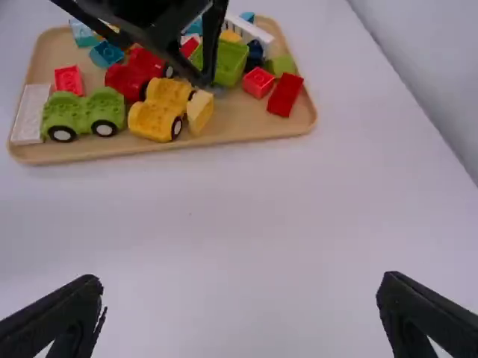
1. In standard pixel coordinates, does the green open-topped block at pixel x=229, y=62 have a smaller x-coordinate than the white block at pixel x=31, y=111?
no
2. From the camera's view, can you rule out the white block at pixel x=31, y=111 being to the left of the green open-topped block at pixel x=229, y=62?
no
